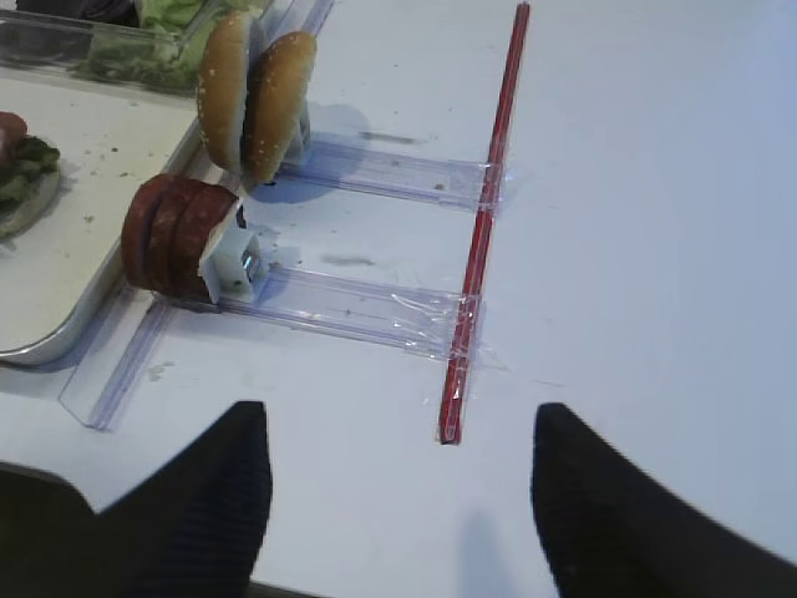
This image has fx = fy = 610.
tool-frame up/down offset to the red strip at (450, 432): 10 centimetres down
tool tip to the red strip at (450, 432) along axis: 15 centimetres
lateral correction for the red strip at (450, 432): right
